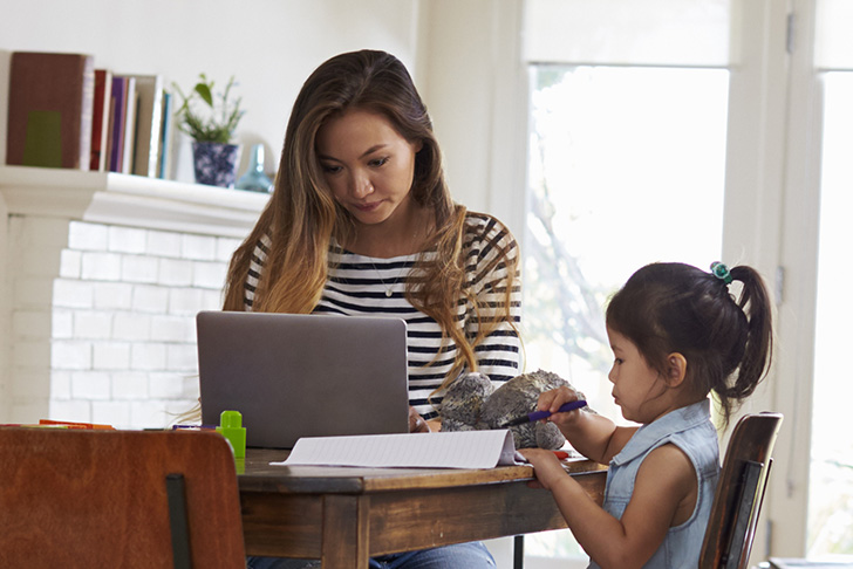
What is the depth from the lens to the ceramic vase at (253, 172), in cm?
747.1
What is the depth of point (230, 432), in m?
4.908
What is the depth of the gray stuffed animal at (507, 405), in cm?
531.3
